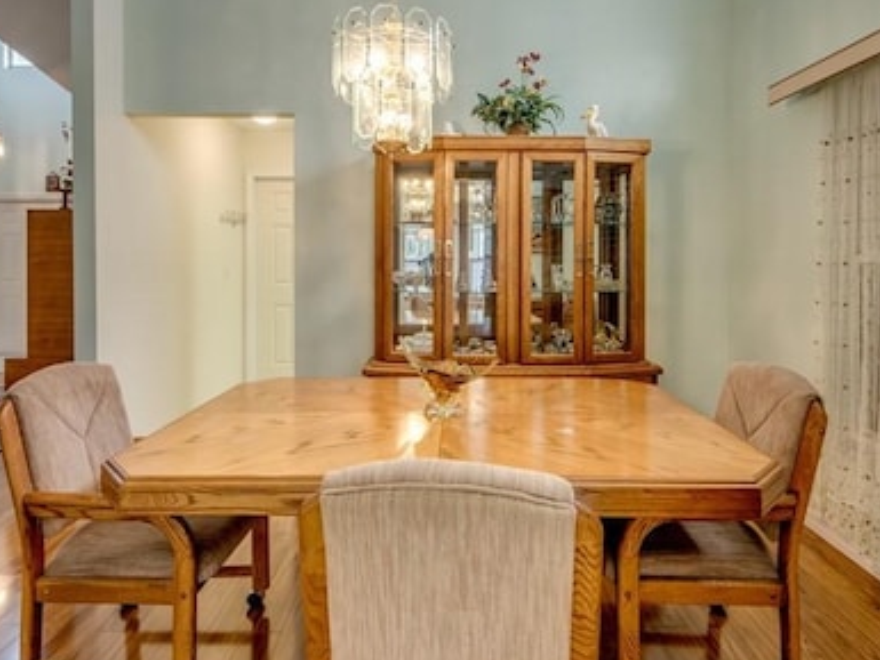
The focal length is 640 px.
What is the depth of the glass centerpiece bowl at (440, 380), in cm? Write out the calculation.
Edges: (400, 346), (489, 371)
Physical span ≈ 25.8 cm
Span in the image = √((489 - 400)² + (371 - 346)²) = 92 px
Distance = focal length × physical span / span in the image = 640 × 25.8 / 92 = 179.5 cm
